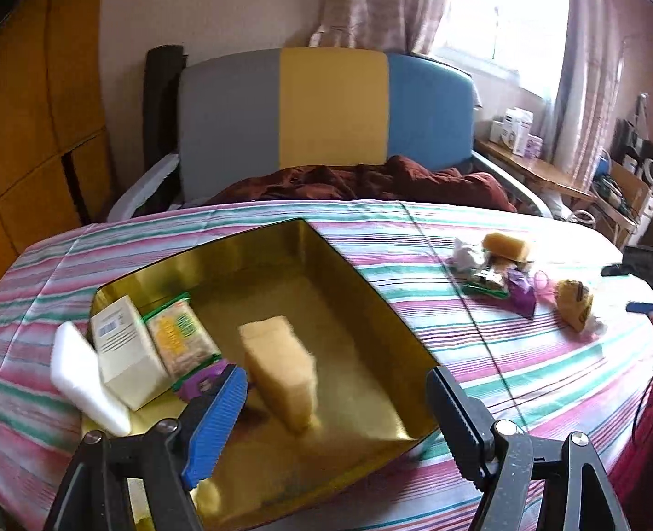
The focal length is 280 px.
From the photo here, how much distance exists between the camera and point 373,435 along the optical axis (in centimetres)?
19.2

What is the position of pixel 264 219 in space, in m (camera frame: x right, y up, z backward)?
(-0.101, 0.076, -0.449)

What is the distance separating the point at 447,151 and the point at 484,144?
367 mm

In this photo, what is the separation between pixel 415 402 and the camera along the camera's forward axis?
0.700 feet

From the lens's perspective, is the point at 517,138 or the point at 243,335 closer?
the point at 243,335

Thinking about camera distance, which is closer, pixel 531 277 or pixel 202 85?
pixel 531 277

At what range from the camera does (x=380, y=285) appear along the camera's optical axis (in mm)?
334

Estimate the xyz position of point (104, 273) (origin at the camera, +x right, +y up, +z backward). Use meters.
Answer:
(-0.351, -0.003, -0.346)

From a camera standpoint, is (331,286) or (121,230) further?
(121,230)

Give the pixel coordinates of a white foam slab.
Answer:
[83, 378]

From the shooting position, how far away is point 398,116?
898 millimetres

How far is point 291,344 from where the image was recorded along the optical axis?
0.627ft

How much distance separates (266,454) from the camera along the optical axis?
0.178 metres

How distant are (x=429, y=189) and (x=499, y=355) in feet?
1.767

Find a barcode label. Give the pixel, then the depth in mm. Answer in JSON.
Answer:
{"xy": [108, 327], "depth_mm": 205}

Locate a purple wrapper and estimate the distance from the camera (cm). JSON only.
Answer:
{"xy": [520, 292], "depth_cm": 29.6}

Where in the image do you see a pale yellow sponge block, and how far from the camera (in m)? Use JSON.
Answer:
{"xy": [284, 369], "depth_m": 0.172}

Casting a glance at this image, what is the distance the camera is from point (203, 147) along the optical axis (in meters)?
0.886

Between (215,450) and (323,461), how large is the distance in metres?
0.138

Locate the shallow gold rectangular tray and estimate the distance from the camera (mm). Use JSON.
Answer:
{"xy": [372, 292], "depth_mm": 250}

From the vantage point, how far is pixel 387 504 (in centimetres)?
14.4

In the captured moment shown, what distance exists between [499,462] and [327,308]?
252 mm
